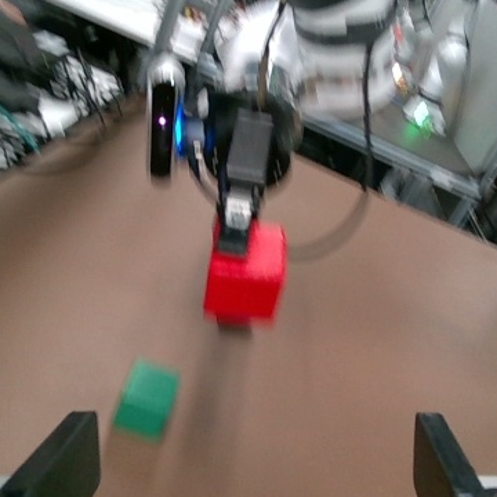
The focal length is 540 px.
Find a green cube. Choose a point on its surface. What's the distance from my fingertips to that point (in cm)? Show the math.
Where the fingertips would meet: at (259, 423), depth ≈ 16.4 cm
Green cube: at (152, 387), depth ≈ 53.5 cm
Forward = object depth - fingertip depth = 53.5 - 16.4 = 37.1 cm
Right of the fingertips ≈ -13.0 cm
Down from the fingertips ≈ 10.4 cm
Straight-line distance = √(forward² + right² + down²) = √(37.1² + (-13.0)² + 10.4²) = 40.7 cm
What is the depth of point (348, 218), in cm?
127.0
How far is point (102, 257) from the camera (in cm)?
75.7
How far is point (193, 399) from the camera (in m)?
0.610
